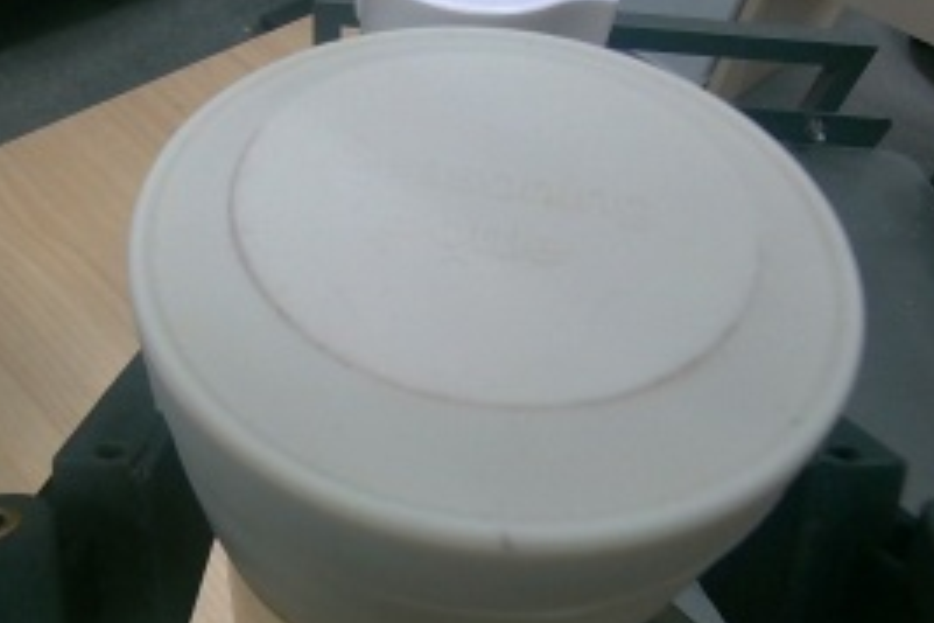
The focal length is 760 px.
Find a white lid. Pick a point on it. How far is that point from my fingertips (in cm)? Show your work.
Where the fingertips would meet: at (429, 371), depth ≈ 11.2 cm
White lid: at (491, 264), depth ≈ 5.5 cm
Ahead = object depth - fingertip depth = 5.5 - 11.2 = -5.7 cm
Right of the fingertips ≈ 0.0 cm
Down from the fingertips ≈ -1.1 cm
Straight-line distance = √(ahead² + right² + down²) = √((-5.7)² + 0.0² + (-1.1)²) = 5.8 cm
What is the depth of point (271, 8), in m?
1.868
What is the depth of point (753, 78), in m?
1.796
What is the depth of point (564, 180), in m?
0.061
